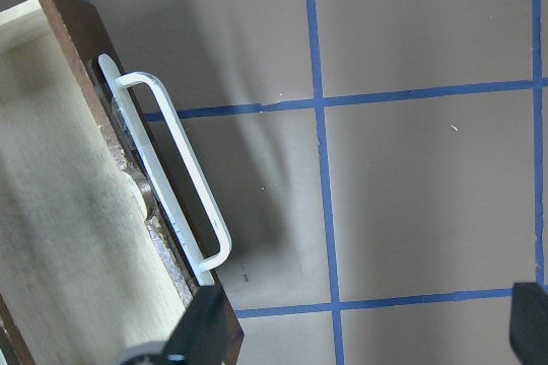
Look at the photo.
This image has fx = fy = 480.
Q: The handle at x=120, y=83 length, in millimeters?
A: 167 millimeters
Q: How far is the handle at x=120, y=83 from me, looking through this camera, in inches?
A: 14.4 inches
